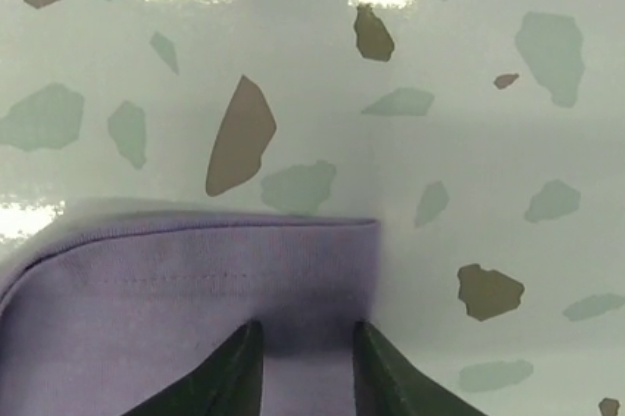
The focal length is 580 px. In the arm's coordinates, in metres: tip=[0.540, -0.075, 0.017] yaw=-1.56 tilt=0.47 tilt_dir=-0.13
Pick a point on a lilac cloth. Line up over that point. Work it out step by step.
Lilac cloth: at (71, 337)
Spot straight below the gripper: (304, 333)
Offset right in the picture ≈ -0.059 m
Offset up in the picture ≈ 0.001 m
Picture right, in the arm's axes = (cos(yaw), sin(yaw)) = (cos(-1.56), sin(-1.56)) = (0.011, -1.000)
Picture up, in the arm's axes = (-sin(yaw), cos(yaw)) = (1.000, 0.011)
Move = offset right · picture right + offset up · picture up = -0.059 · (0.011, -1.000) + 0.001 · (1.000, 0.011) = (0.000, 0.059) m
Target = tip + move = (0.540, -0.075) + (0.000, 0.059) = (0.540, -0.016) m
Distance to move = √(0.000² + 0.059²) = 0.059 m
Already lined up (within 0.02 m)? 0.059 ≥ 0.02, so no
